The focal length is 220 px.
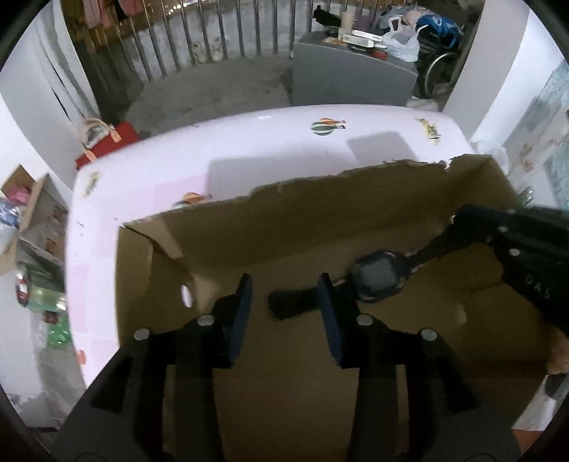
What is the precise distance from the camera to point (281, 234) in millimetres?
156

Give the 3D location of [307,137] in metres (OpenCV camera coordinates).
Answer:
(0.029, -0.119, 0.271)

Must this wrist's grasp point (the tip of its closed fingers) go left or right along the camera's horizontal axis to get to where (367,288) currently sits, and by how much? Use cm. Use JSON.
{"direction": "right", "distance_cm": 7.1}

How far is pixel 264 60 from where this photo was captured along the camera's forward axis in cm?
138.0

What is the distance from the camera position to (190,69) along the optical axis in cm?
138.2

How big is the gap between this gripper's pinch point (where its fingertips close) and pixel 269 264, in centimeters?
6.8

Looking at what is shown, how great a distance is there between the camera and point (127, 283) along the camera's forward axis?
90mm

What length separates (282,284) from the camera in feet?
0.619

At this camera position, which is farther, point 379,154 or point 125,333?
point 379,154

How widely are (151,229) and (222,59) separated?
2.010 metres

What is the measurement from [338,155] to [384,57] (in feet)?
2.531

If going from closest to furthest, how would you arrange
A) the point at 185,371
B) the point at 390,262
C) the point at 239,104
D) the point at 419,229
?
the point at 185,371 → the point at 390,262 → the point at 419,229 → the point at 239,104

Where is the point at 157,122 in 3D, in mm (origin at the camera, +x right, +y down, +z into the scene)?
(-773, -630, 1043)

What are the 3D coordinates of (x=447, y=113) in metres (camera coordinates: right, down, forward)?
(0.942, -0.659, 0.878)

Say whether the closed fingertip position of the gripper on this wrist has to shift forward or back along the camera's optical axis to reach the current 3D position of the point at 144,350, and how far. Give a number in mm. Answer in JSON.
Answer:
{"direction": "back", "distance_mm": 76}

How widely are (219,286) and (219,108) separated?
1179 millimetres

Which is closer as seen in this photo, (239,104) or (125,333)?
(125,333)

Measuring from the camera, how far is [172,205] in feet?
0.760

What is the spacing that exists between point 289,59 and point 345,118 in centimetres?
164.1

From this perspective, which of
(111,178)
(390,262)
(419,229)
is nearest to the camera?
(390,262)

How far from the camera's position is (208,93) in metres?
1.157

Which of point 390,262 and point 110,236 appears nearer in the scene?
point 390,262

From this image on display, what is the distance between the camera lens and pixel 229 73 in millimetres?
1278

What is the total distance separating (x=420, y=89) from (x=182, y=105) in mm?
1564

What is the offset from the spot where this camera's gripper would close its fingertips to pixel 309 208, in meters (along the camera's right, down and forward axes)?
(0.015, -0.046, 0.004)

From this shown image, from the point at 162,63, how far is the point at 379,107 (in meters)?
1.962

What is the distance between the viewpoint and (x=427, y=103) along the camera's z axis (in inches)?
39.42
